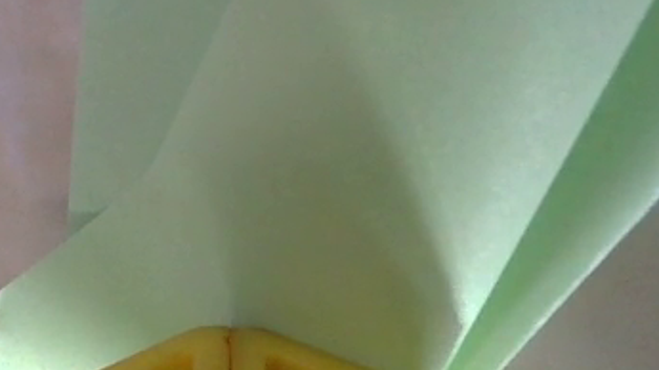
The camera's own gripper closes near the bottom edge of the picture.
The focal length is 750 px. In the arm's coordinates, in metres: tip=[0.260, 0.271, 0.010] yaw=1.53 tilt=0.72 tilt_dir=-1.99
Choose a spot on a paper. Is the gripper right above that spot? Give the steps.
Paper: pixel (415, 96)
Going straight down, the gripper lands at: (238, 361)
Offset right in the picture ≈ 0.023 m
Offset up in the picture ≈ 0.038 m
Picture right, in the arm's axes = (cos(yaw), sin(yaw)) = (cos(1.53), sin(1.53)) = (0.041, 0.999)
Picture up, in the arm's axes = (-sin(yaw), cos(yaw)) = (-0.999, 0.041)
Move = offset right × picture right + offset up × picture up = 0.023 × (0.041, 0.999) + 0.038 × (-0.999, 0.041) = (-0.037, 0.025) m
Target = tip + move = (0.260, 0.271) + (-0.037, 0.025) = (0.223, 0.296) m
Length of the move = √((-0.037)² + 0.025²) = 0.045 m
Lined up (within 0.02 m)? 0.045 ≥ 0.02, so no
